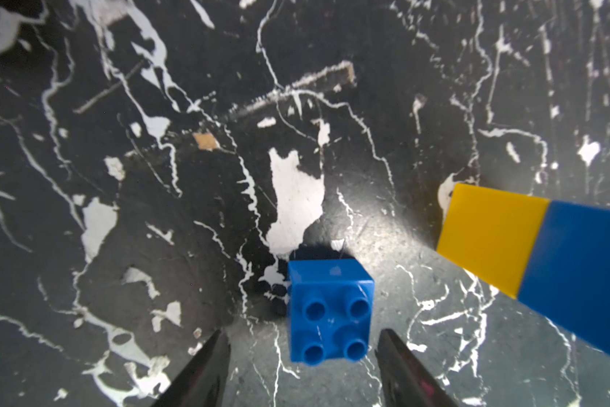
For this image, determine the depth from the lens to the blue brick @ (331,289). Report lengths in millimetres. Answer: It's roughly 89 mm from the lens.
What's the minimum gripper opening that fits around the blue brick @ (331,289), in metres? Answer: Something like 0.030 m.
